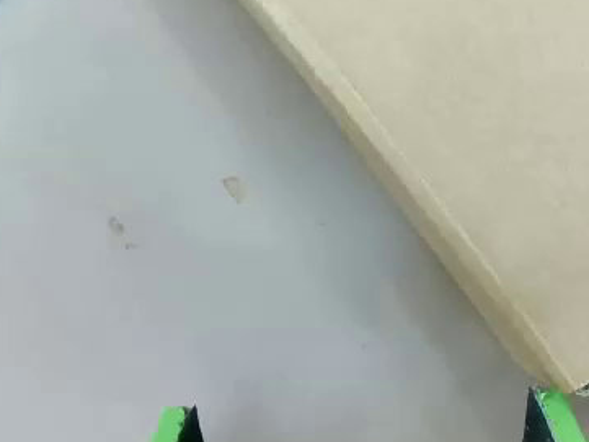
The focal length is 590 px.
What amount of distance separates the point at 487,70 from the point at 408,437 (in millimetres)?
158

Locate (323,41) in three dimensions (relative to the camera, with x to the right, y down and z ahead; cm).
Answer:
(0.7, -4.5, 14.4)

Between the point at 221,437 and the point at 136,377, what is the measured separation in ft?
0.156

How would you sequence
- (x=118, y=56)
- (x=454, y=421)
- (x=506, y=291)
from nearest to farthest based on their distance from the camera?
(x=506, y=291) < (x=454, y=421) < (x=118, y=56)

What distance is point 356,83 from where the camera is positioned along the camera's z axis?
0.140 metres

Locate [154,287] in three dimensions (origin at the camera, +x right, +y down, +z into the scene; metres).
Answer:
(-0.063, 0.030, 0.259)

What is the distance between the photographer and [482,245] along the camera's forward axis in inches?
5.04

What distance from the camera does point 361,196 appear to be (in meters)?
0.244

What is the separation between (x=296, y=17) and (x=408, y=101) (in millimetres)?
39

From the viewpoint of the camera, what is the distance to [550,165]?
0.385 ft

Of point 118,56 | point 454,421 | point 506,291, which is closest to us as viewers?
point 506,291

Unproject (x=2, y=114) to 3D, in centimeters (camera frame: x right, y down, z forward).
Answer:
(-16.0, -5.8, 29.5)

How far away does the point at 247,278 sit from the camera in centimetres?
25.0

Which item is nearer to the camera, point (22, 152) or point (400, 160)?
point (400, 160)

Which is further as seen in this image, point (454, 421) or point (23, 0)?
point (23, 0)

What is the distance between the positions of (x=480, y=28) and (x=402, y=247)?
0.127 m

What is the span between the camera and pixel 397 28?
0.133 metres

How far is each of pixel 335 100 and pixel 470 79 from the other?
3.7 cm

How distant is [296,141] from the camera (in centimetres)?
25.4

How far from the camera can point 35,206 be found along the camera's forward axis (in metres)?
0.280

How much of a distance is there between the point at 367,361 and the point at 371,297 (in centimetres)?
2.6

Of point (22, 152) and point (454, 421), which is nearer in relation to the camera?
point (454, 421)

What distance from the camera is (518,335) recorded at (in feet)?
0.425
